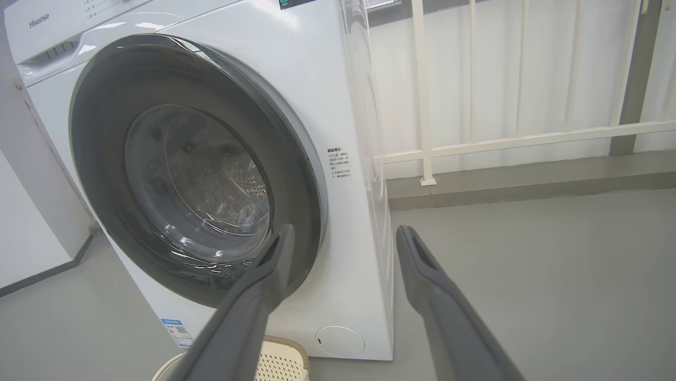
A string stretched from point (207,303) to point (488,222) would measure 93cm.
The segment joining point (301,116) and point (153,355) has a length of 79cm.
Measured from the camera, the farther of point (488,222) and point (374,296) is point (488,222).
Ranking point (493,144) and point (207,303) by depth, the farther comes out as point (493,144).
